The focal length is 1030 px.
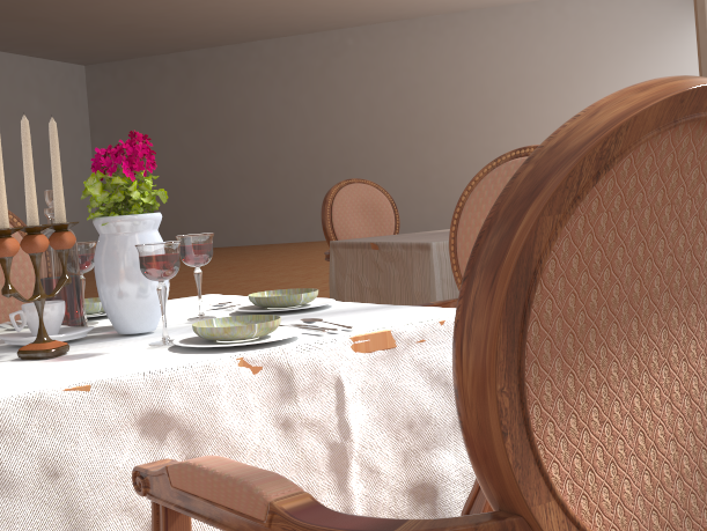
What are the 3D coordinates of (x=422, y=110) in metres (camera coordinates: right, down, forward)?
(1.28, -2.87, 18.99)

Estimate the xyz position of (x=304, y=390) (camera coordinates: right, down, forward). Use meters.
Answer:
(-0.06, 0.16, 1.30)

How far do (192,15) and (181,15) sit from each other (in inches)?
8.1

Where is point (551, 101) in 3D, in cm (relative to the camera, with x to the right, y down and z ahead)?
(348, -291, 1831)

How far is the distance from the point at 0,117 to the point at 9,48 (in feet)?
4.19

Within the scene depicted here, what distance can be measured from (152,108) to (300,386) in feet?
65.9

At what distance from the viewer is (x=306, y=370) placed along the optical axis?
51.0 inches

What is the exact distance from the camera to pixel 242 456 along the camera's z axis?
124cm

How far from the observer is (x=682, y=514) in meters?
0.87

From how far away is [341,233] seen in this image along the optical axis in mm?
4657

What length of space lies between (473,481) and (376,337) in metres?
0.27

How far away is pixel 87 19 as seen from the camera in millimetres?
16025

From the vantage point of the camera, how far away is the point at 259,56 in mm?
19856

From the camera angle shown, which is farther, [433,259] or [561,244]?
[433,259]

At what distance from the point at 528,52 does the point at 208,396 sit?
1788 centimetres

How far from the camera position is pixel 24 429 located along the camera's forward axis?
1.07m

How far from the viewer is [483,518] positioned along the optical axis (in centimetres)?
77

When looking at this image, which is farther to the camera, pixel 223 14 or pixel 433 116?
pixel 433 116

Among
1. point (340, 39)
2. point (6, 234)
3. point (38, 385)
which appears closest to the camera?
point (38, 385)

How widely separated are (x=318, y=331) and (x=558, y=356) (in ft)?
1.99

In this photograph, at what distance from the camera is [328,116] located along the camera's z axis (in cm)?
1955

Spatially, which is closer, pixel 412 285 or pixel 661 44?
pixel 412 285

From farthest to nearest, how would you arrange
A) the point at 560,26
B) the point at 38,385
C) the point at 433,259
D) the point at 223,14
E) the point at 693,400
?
the point at 560,26, the point at 223,14, the point at 433,259, the point at 38,385, the point at 693,400
